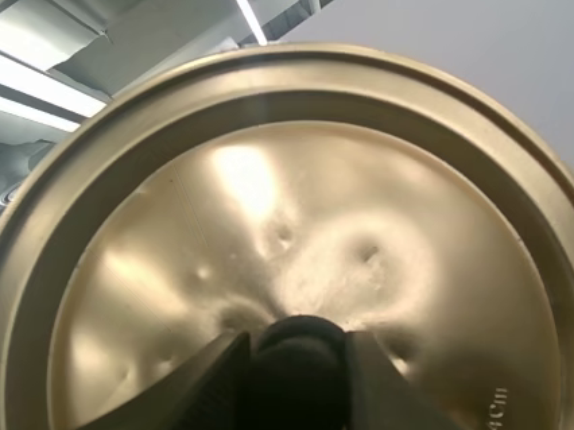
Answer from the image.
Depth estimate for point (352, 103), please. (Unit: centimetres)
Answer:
13.9 centimetres
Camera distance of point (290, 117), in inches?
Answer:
5.7 inches
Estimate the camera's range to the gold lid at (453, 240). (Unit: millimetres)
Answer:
135 millimetres
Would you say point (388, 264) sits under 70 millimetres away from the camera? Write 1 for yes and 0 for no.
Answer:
0
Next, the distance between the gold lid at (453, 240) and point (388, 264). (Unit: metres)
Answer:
0.018 metres
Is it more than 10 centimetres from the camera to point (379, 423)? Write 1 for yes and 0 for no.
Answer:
0
